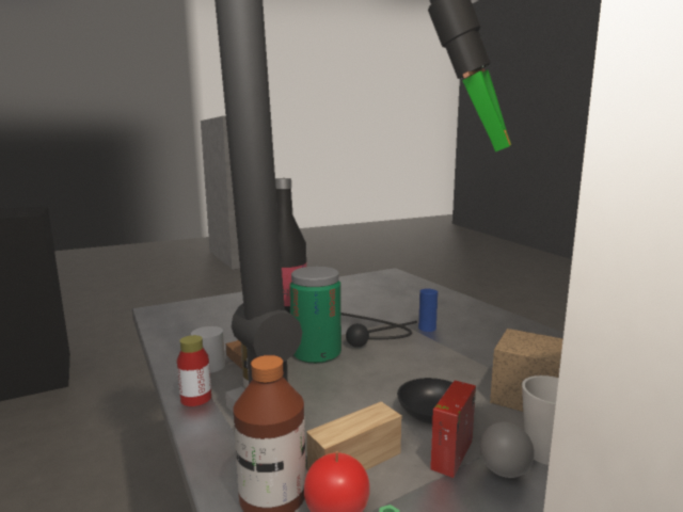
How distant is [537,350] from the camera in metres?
0.623

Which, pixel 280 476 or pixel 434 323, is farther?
pixel 434 323

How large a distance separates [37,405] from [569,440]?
6.521ft

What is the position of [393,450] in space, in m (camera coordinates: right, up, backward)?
(0.061, -0.227, -0.536)

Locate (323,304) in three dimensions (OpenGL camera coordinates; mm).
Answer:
(-28, -79, -745)

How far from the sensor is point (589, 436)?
12.61 inches

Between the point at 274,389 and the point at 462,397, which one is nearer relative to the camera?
the point at 274,389

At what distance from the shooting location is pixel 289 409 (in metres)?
0.438

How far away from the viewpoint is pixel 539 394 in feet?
1.832

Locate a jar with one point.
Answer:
[317, 313]

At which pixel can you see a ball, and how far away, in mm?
(507, 449), 483 mm

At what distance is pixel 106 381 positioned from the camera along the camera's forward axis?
1944 millimetres

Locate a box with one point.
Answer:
(453,428)

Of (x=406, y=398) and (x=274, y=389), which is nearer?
(x=274, y=389)

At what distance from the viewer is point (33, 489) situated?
52.55 inches

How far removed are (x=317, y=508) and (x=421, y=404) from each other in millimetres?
254

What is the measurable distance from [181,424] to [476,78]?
0.647 m

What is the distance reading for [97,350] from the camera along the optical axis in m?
2.241

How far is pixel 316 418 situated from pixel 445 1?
0.621 meters

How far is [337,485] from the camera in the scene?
0.422 m
